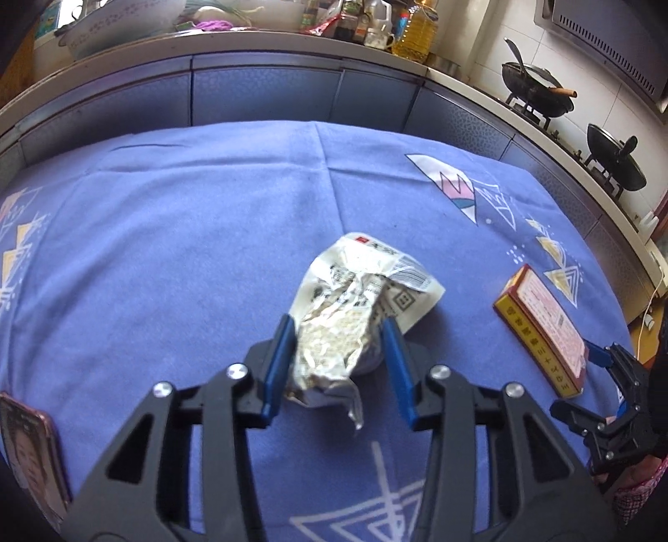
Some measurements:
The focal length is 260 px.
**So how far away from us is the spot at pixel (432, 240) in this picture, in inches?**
approx. 8.3 inches

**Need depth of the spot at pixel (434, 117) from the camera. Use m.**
approx. 0.764 metres

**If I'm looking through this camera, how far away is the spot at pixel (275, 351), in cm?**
approx. 8.9 centimetres

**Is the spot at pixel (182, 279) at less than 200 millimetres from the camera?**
yes

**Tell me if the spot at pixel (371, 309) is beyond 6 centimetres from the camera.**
yes

